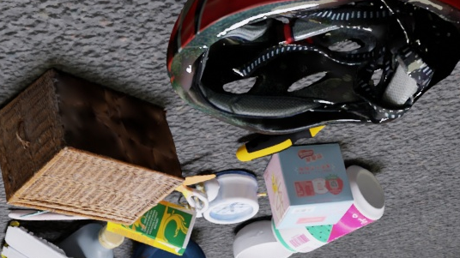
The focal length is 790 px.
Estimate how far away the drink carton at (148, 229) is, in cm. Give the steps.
Edge pixels: (107, 223), (185, 248)
Actual size ~ 11.8 cm
Size in the image = sqrt((185 - 107)**2 + (248 - 223)**2) = 82 px
Distance from the camera = focal length * actual size / size in the image = 790 * 11.8 / 82 = 113.7 cm
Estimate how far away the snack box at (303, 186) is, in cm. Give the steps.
Edge pixels: (265, 184), (350, 184)
Actual size ~ 11.9 cm
Size in the image = 350 - 265 = 85 px
Distance from the camera = focal length * actual size / size in the image = 790 * 11.9 / 85 = 110.6 cm
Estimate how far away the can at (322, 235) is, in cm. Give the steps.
Edge pixels: (285, 248), (375, 175)
Actual size ~ 17.7 cm
Size in the image = sqrt((375 - 285)**2 + (248 - 175)**2) = 116 px
Distance from the camera = focal length * actual size / size in the image = 790 * 17.7 / 116 = 120.5 cm
